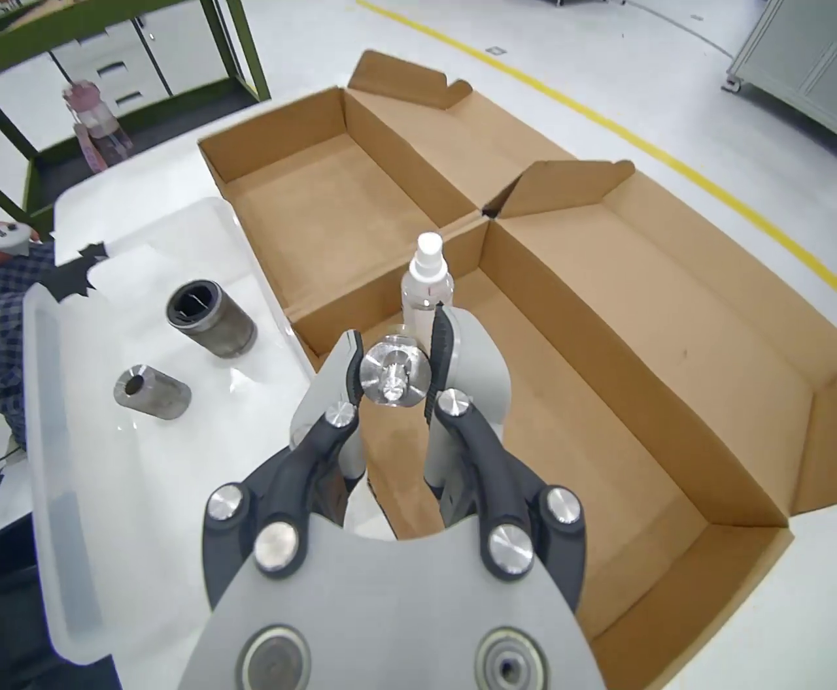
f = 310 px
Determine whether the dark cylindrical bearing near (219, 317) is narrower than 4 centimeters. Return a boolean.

false

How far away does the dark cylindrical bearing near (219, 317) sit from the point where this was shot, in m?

0.273

